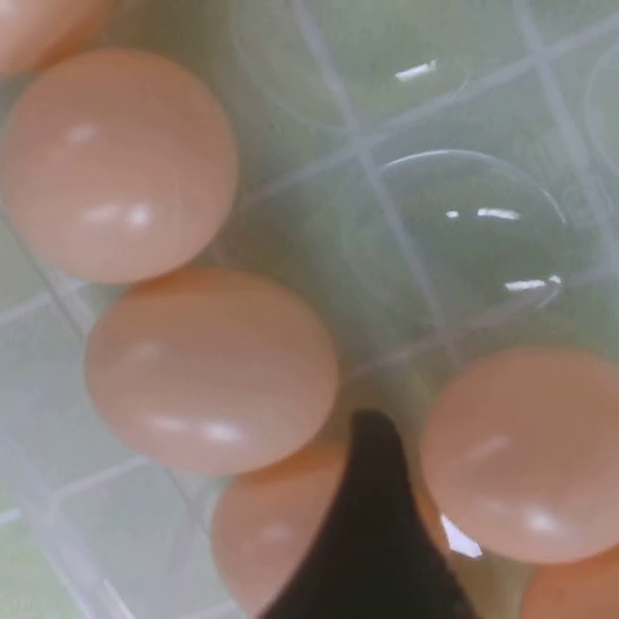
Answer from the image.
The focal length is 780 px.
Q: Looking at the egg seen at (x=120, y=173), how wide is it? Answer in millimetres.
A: 44
